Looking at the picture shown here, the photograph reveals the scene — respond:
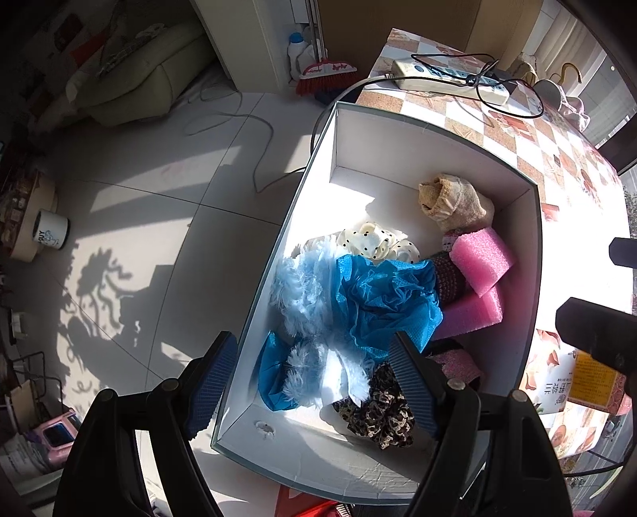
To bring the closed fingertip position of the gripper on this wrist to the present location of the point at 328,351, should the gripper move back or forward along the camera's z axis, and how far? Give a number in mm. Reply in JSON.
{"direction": "forward", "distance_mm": 34}

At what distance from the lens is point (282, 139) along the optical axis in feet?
2.997

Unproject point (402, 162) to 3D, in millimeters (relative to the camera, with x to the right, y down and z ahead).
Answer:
(91, -110, 218)

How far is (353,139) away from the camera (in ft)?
0.686

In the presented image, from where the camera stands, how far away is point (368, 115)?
0.565ft

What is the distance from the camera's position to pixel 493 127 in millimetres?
257

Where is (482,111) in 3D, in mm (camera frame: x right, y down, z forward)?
(282, -264, 265)

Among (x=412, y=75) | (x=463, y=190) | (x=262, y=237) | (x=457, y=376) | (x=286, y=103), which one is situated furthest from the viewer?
(x=286, y=103)

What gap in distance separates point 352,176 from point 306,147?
75.0cm

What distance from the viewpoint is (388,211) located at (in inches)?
9.74

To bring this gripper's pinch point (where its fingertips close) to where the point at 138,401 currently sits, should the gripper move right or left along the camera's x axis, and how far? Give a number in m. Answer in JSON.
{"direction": "left", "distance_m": 0.061}

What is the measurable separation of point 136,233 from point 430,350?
3.992 ft

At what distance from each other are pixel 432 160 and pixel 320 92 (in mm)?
956

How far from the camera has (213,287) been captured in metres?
0.843

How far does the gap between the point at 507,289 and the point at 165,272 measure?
3.462 feet

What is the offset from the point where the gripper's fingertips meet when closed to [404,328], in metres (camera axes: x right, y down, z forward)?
(0.053, -0.002, 0.000)

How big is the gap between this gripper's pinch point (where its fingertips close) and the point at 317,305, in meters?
0.042

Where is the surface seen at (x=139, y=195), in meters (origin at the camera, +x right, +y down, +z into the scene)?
(-0.873, -0.385, 0.964)

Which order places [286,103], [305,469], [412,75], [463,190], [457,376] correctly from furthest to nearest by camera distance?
[286,103]
[412,75]
[463,190]
[457,376]
[305,469]

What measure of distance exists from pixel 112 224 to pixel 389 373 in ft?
4.598

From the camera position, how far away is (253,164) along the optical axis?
0.909m

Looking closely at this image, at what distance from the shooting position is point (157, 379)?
2.660 ft

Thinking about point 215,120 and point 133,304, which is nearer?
point 133,304

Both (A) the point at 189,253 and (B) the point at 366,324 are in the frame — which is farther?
(A) the point at 189,253

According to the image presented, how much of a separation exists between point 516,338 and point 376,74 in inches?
15.97

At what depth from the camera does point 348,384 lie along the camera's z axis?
0.168 m

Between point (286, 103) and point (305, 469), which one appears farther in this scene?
point (286, 103)
